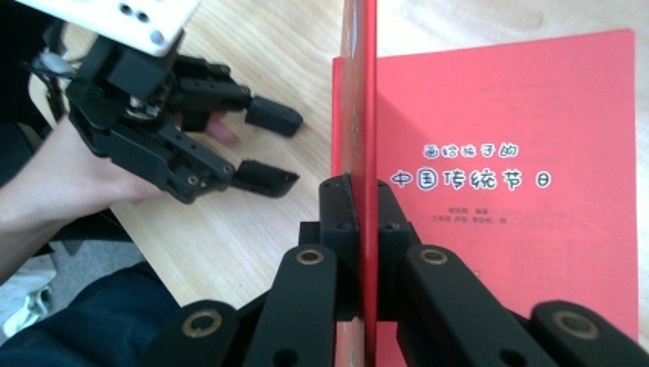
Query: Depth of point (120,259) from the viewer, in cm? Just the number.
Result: 122.3
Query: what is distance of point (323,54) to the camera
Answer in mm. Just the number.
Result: 263
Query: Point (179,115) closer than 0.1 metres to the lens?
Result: No.
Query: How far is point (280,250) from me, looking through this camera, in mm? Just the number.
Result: 271
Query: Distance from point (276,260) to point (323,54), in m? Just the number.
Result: 0.170
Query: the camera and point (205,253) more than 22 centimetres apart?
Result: Yes.
